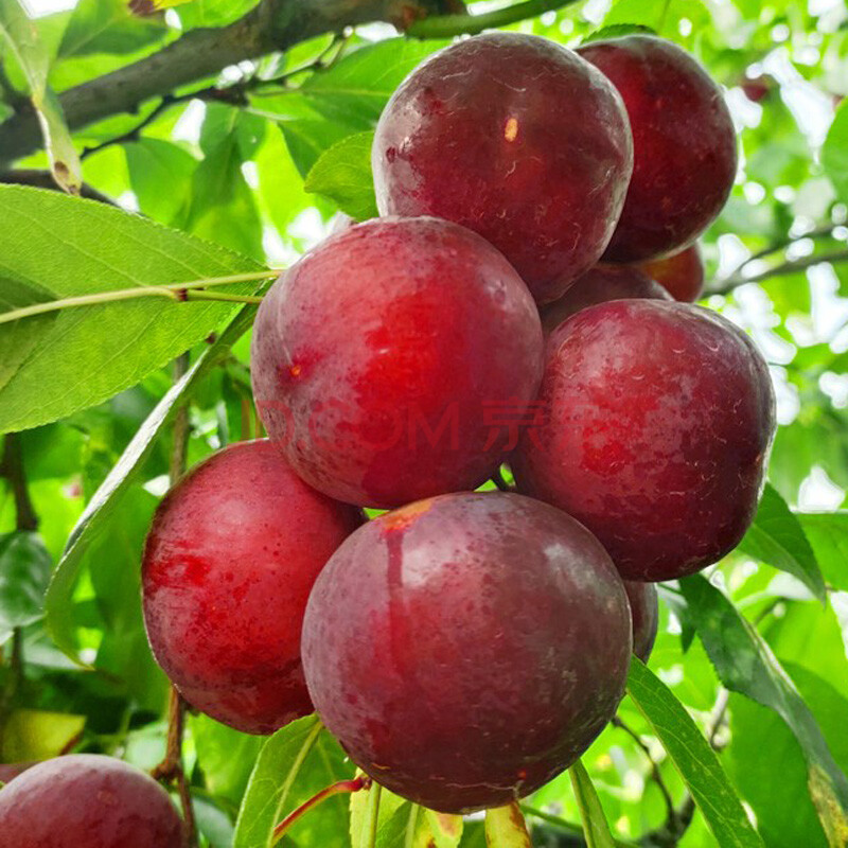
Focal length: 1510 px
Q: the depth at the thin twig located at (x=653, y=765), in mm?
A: 404 millimetres
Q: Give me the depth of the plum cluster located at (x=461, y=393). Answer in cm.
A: 24.3 centimetres
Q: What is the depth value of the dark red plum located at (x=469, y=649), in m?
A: 0.229 metres
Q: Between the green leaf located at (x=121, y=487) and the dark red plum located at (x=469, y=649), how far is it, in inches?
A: 3.2 inches
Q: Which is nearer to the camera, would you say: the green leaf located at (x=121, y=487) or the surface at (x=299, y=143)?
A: the green leaf located at (x=121, y=487)
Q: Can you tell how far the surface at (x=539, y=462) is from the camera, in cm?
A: 25.7 centimetres
